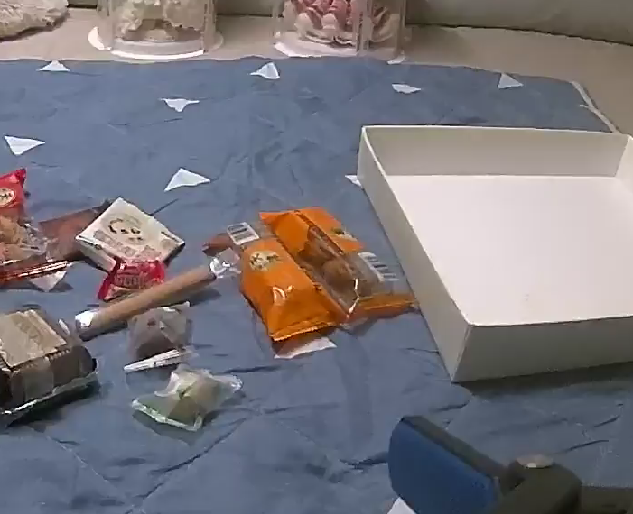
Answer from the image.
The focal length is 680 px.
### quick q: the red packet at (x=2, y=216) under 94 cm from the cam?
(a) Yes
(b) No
a

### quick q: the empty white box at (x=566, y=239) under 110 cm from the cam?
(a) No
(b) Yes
b

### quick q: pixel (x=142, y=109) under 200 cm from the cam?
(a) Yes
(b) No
a

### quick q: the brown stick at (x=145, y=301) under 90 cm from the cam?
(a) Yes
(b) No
a

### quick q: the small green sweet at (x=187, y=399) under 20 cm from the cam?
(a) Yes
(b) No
b

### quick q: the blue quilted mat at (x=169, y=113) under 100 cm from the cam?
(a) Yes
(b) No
a

